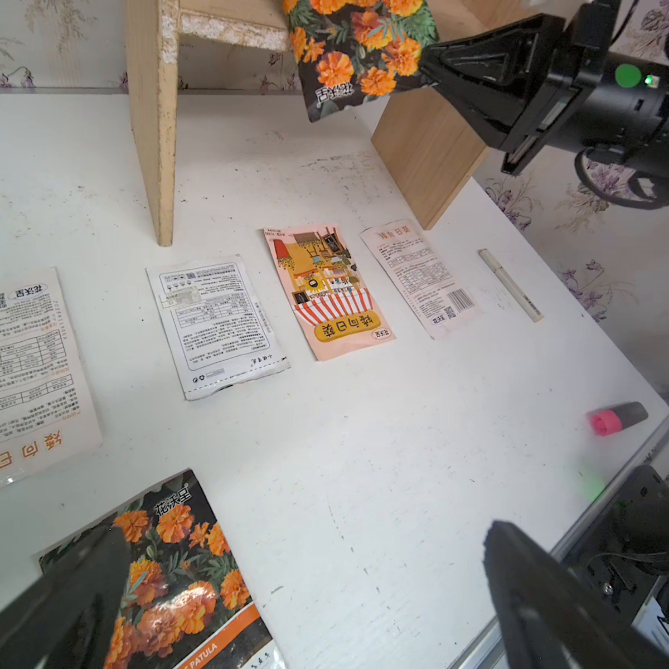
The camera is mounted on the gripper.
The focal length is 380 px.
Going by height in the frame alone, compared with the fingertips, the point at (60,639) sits lower.
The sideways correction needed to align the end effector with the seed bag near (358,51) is 0.04 meters right.
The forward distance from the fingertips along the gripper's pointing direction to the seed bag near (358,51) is 0.25 meters.
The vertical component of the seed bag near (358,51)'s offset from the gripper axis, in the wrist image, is 0.13 meters up.
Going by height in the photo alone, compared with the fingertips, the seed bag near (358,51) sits higher.
